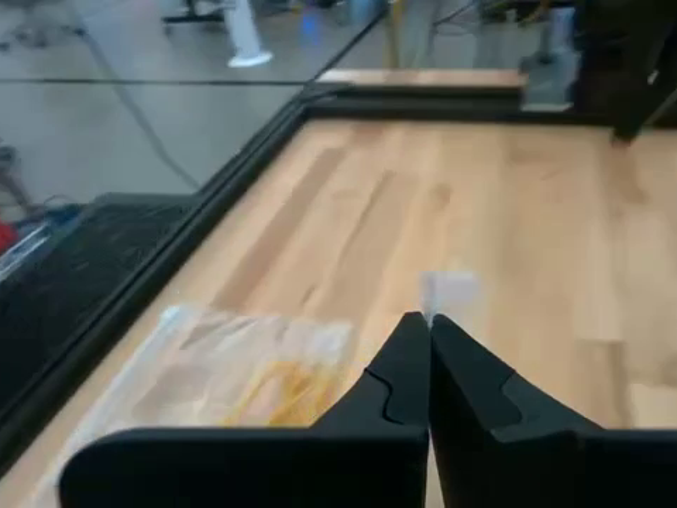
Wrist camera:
> From the camera's point of view, is point x=233, y=99 or point x=471, y=164 farther away?
point x=233, y=99
> Which object, point x=21, y=298 or point x=267, y=205, has more distance to the camera?
point x=21, y=298
> Quick one: depth of point x=466, y=123 (millimetres)?
552
> Is point x=124, y=102 more than 7300 mm from where the picture was taken? Yes or no?
no
